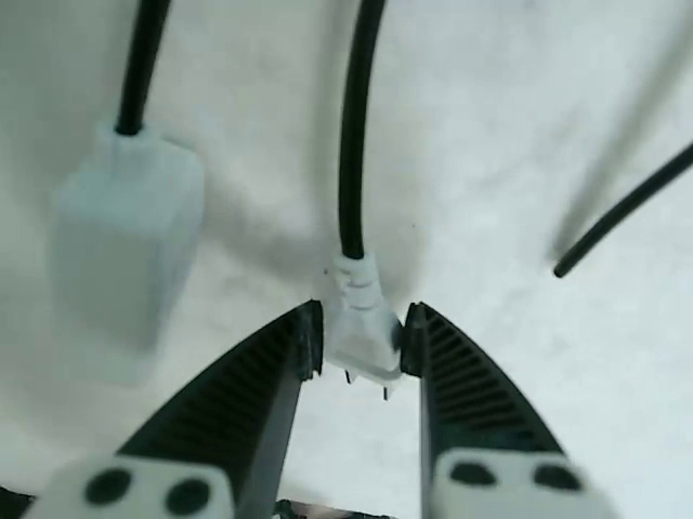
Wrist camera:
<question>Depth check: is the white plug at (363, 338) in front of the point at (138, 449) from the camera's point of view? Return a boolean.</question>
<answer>false</answer>
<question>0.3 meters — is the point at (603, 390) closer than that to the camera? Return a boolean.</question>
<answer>true</answer>
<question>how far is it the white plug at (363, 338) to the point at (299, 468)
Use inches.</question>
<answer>roughly 4.7 inches</answer>
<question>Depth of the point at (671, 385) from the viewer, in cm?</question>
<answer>roughly 14.7 centimeters</answer>
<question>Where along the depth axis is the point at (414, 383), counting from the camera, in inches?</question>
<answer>roughly 6.2 inches</answer>
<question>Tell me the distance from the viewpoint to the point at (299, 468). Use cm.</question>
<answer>roughly 21.2 centimeters</answer>
